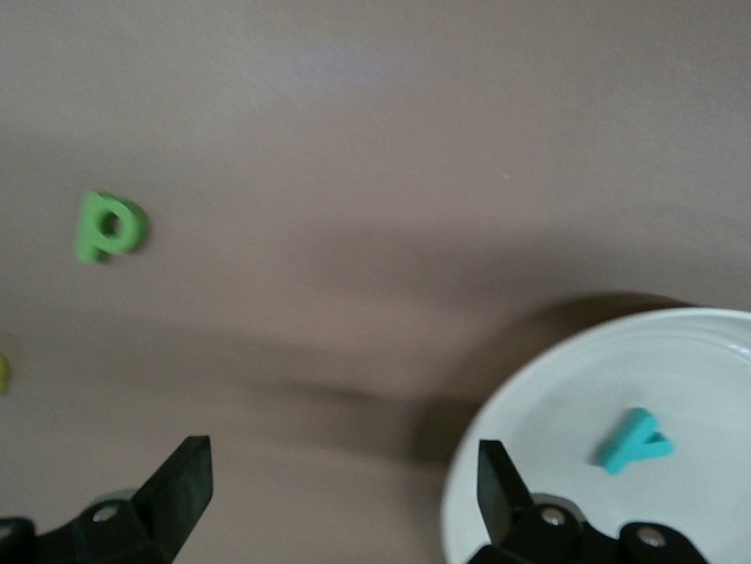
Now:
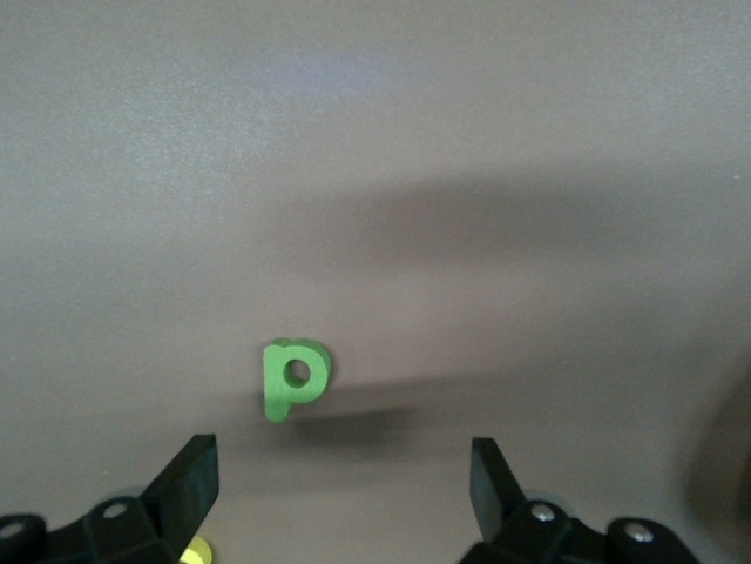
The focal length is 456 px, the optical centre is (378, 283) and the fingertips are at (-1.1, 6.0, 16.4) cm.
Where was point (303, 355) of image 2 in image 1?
[120, 212]
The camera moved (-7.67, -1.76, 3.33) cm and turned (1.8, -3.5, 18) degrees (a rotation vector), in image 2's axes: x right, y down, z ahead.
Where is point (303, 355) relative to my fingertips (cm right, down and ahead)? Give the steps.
Same point in image 1: (120, 212)
Lens distortion: small
Without the rotation = (120, 212) rotated by (-1.8, 3.5, -18) degrees = (149, 304)
Disparity in x = 149 - 303 = -154 px
Pixels from centre = 149 - 378 = -229 px
Depth = (focal length * move right - pixels from centre * move ahead) / disparity = (456 * (-7.67) - (-229) * 3.33) / (-154) = (-3497.52 - (-762.57)) / (-154) = -2734.95 / (-154) = 17.8 cm
Right of the camera = (x - centre x) * depth / focal length = (303 - 378) * 17.8 / 456 = -2.9 cm
Down from the camera = (y - centre y) * depth / focal length = (355 - 283) * 17.8 / 456 = 2.8 cm
From the fingertips = (right, down, depth) - fingertips = (-2.9, 2.8, 17.8) - (-1.1, 6.0, 16.4) = (-1.8, -3.2, 1.4) cm
Would closing now pinch that exact spot? no
